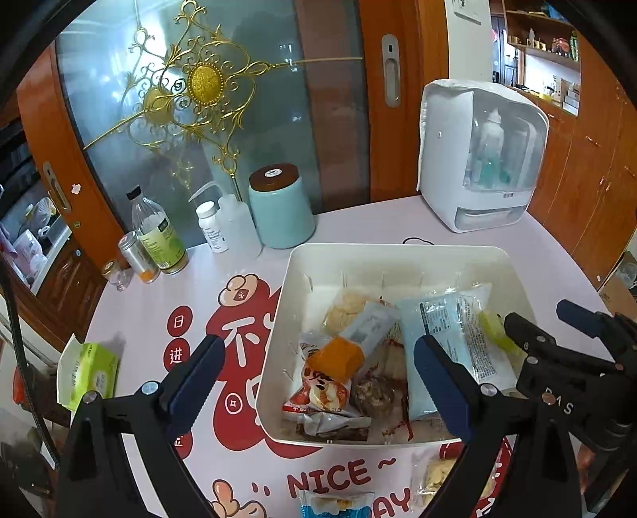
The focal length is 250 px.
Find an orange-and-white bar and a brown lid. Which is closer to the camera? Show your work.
Orange-and-white bar: pixel (350, 343), depth: about 24.5 cm
Brown lid: pixel (274, 179), depth: about 38.4 cm
Comparison: 24.5 < 38.4
Closer: orange-and-white bar
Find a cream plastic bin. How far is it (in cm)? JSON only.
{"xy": [394, 255], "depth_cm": 32.1}
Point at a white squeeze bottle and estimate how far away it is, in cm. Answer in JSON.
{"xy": [235, 223], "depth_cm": 39.5}
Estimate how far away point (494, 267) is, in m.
0.296
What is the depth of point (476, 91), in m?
0.244
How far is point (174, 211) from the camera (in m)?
0.478
